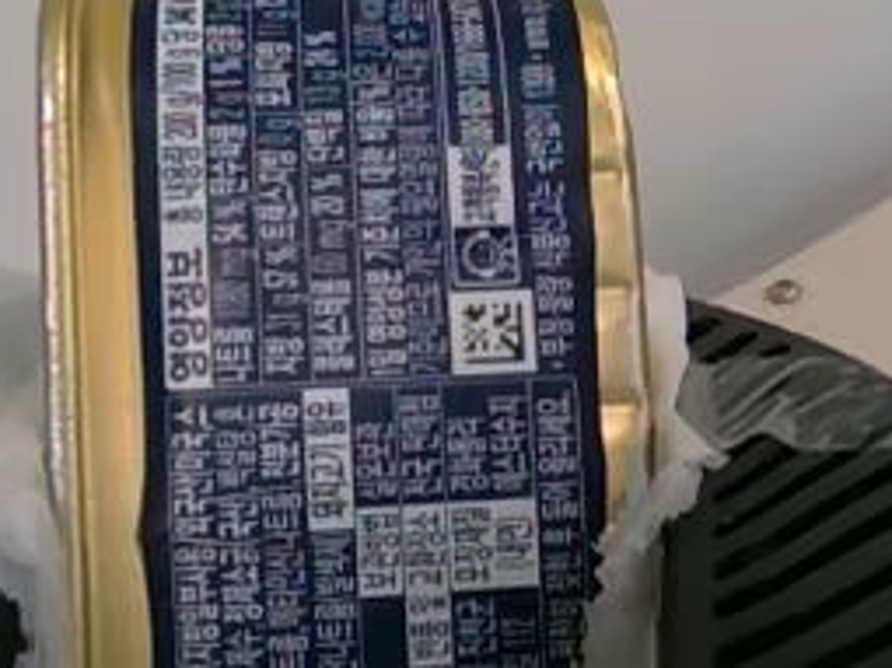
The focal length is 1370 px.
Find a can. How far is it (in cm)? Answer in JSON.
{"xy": [337, 208], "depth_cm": 10.3}
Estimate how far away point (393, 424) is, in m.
0.102
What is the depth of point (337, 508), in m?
0.101
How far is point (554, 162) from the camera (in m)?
0.105
